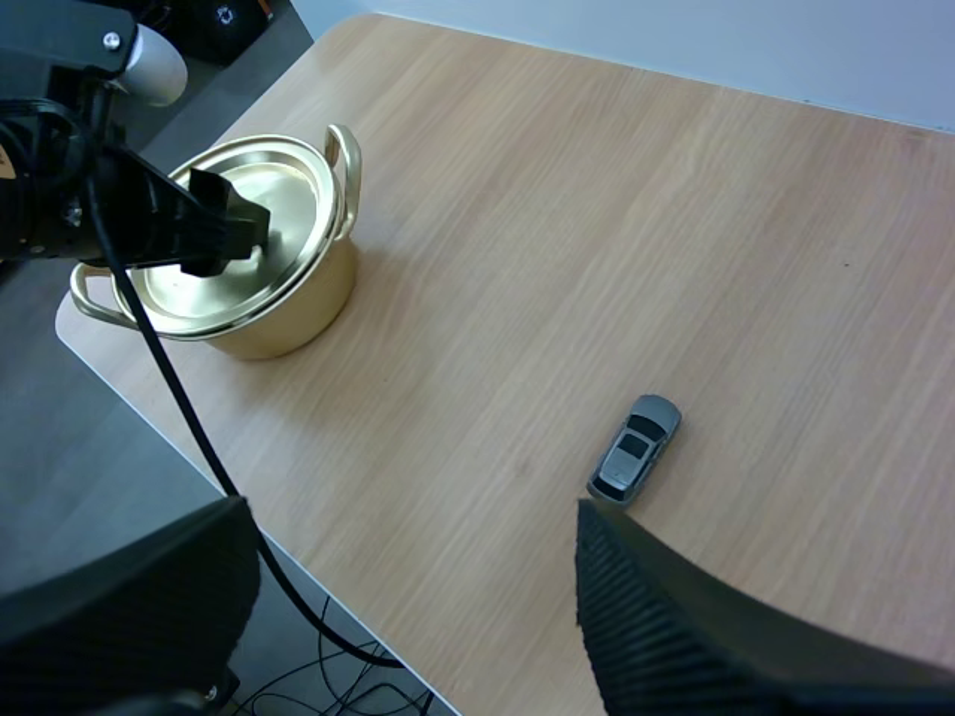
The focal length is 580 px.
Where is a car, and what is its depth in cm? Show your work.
Position in the image: (645, 436)
Edge pixels: (615, 438), (655, 462)
Apparent size = √((655 - 615)² + (462 - 438)²) = 47 px
Physical size ≈ 2.4 cm
Distance = focal length × physical size / apparent size = 580 × 2.4 / 47 = 29.6 cm
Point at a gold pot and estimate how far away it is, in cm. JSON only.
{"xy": [273, 299], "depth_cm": 35.6}
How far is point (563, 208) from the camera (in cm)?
42.0
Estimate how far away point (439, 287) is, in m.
0.416
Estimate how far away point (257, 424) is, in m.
0.402
